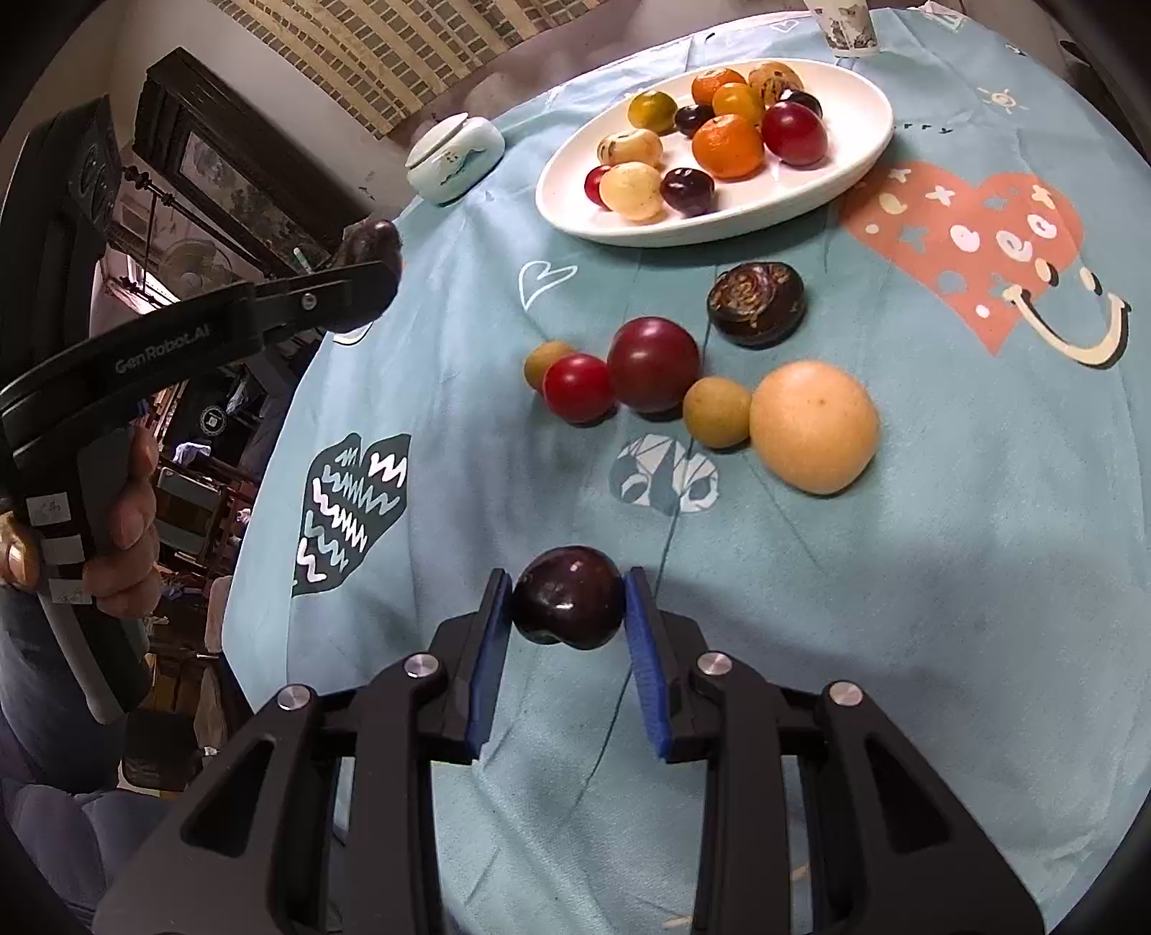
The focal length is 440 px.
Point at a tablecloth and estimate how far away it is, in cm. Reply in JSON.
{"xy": [936, 576], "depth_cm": 10.1}
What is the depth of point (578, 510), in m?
0.188
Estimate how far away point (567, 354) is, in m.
0.213
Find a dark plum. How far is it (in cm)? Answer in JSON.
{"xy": [569, 608], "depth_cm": 10.6}
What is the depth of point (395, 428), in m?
0.300
